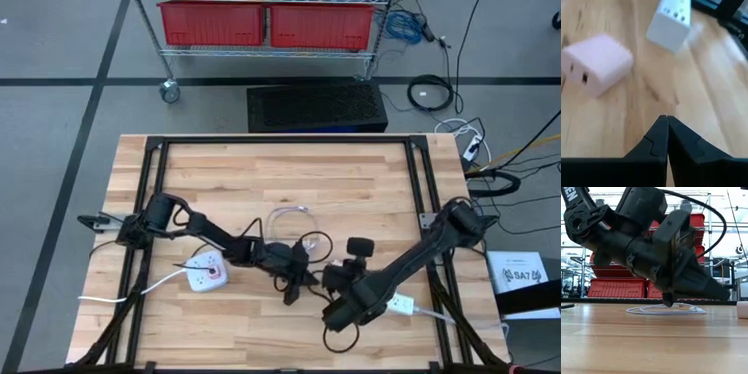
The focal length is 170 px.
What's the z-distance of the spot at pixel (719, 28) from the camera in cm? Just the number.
41.5

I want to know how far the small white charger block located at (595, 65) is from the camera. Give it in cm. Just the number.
13.9

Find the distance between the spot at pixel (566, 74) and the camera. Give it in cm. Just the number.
14.9

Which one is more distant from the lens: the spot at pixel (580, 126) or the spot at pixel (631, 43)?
spot at pixel (631, 43)

